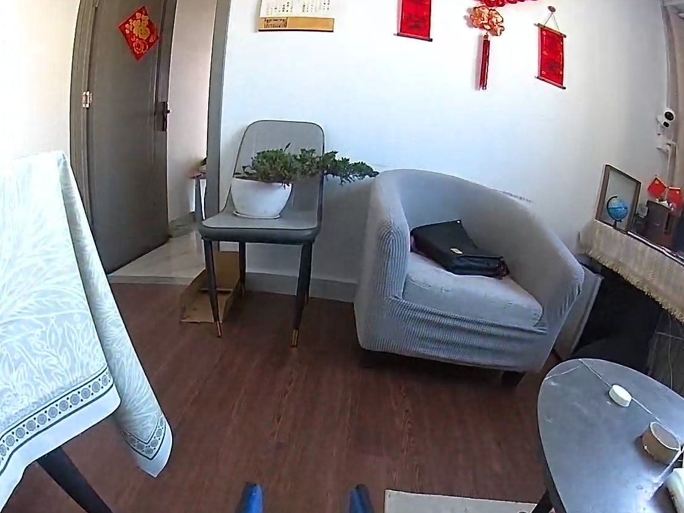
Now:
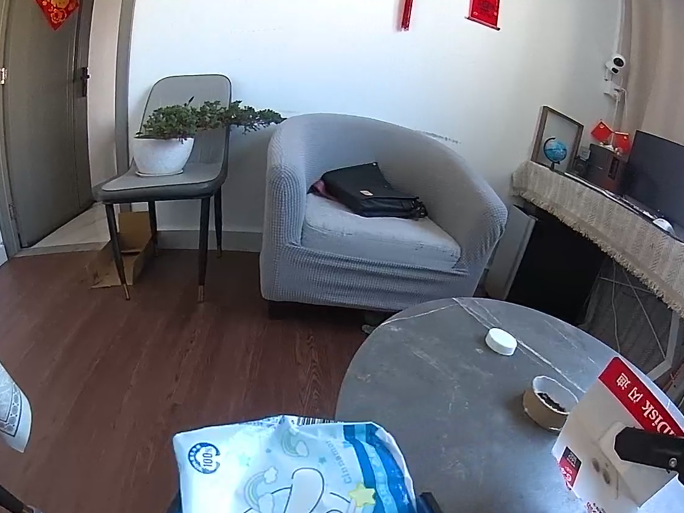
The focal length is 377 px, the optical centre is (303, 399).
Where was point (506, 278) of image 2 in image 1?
[574, 334]
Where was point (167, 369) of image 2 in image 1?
[268, 408]
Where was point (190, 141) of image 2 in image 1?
[289, 187]
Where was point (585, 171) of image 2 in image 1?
[643, 228]
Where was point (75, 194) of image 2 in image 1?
[153, 227]
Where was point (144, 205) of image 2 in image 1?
[234, 246]
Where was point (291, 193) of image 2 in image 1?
[397, 248]
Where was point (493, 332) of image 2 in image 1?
[615, 388]
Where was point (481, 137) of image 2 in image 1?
[552, 196]
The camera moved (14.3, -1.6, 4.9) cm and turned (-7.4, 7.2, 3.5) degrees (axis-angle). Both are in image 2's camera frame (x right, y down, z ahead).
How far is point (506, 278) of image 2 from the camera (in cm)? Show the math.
Match in image 1: (574, 334)
Lens distortion: too large to triangulate
Estimated depth: about 141.2 cm
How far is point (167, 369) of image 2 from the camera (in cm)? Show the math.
Match in image 1: (268, 408)
Lens distortion: too large to triangulate
Estimated depth: about 100.9 cm
